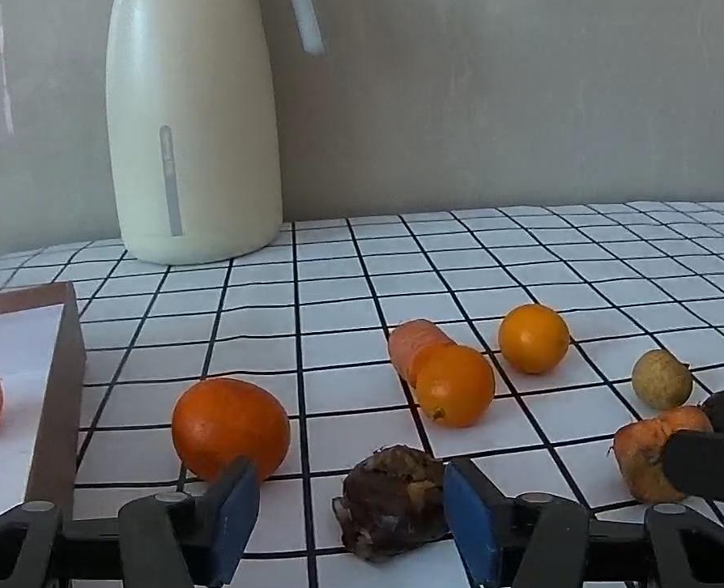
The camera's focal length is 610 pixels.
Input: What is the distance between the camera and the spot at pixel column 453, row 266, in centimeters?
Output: 42.4 centimeters
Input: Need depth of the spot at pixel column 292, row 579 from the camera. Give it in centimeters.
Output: 17.1 centimeters
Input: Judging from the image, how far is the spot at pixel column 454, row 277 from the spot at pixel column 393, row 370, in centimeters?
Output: 12.9 centimeters
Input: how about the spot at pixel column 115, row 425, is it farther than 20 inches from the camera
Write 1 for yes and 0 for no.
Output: 0
